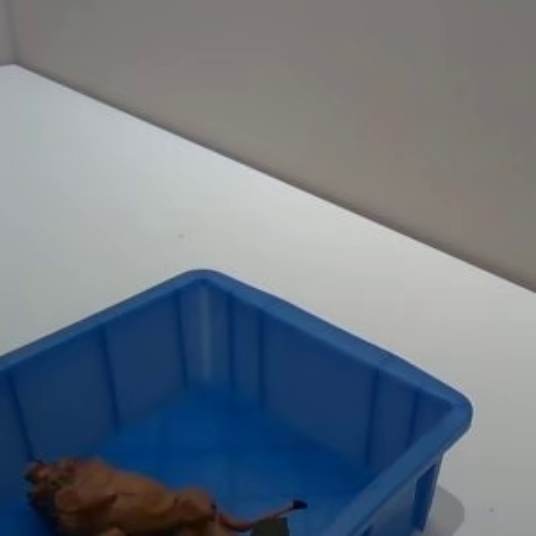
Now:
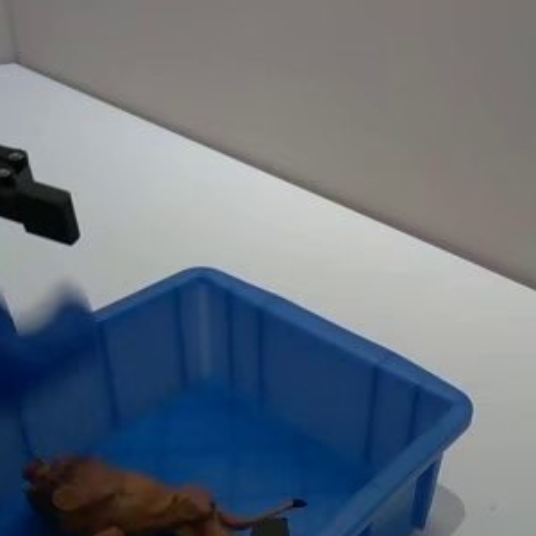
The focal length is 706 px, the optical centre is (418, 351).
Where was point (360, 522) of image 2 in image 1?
[360, 524]
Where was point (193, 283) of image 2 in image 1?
[195, 285]
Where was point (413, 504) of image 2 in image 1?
[413, 506]
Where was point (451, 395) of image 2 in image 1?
[451, 397]
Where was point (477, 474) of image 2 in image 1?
[477, 476]
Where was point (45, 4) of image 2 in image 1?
[46, 6]
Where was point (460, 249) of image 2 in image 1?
[459, 251]
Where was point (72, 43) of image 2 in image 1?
[73, 45]
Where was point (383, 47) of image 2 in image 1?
[383, 50]
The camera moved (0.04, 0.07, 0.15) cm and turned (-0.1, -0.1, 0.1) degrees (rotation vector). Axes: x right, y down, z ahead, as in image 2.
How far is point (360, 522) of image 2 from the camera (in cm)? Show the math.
Same point in image 1: (360, 524)
Lens distortion: small
With the camera's turn undone = (360, 524) rotated by (0.1, 0.1, -0.1) degrees = (362, 523)
Shift in x = 362 - 360 = 2 px, too small to triangulate
Estimated depth ~ 25.8 cm
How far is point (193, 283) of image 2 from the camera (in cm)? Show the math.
Same point in image 1: (195, 285)
Lens distortion: small
With the camera's turn undone = (195, 285) rotated by (0.1, 0.1, -0.1) degrees = (196, 284)
Shift in x = 196 - 193 = 3 px, too small to triangulate
Estimated depth ~ 37.5 cm
